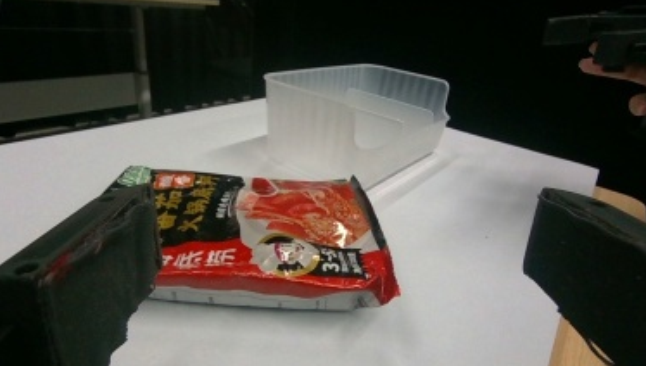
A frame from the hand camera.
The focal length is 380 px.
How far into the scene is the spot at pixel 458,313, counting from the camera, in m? 0.247 metres
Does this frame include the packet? yes
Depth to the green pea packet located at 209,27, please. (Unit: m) no green pea packet visible
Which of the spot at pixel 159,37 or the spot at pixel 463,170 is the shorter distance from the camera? the spot at pixel 463,170
